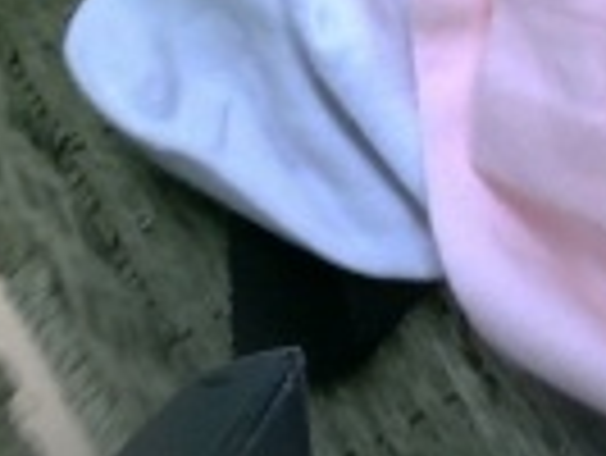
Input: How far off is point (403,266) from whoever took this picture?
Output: 205 millimeters
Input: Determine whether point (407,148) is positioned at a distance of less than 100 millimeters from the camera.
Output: no
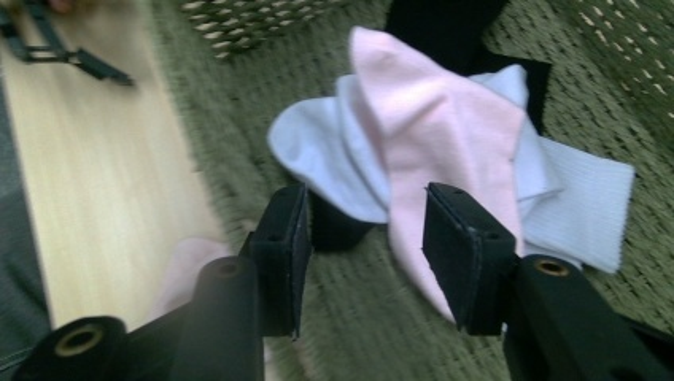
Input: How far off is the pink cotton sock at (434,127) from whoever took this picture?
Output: 176 millimeters
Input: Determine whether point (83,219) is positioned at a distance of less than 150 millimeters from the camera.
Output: no
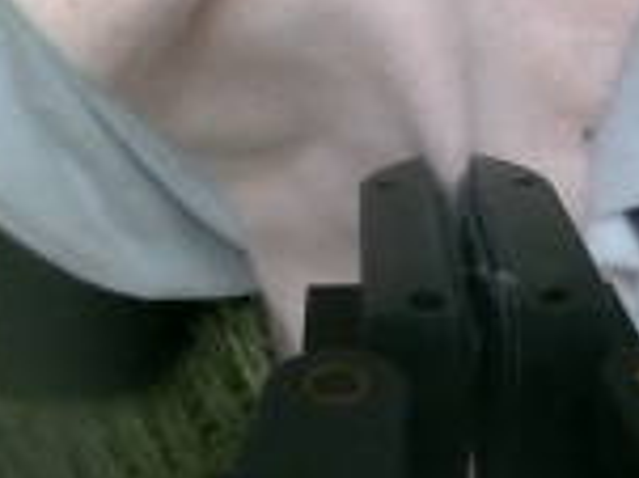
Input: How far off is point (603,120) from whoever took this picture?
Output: 124 millimeters
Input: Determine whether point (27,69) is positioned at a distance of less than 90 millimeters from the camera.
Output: no
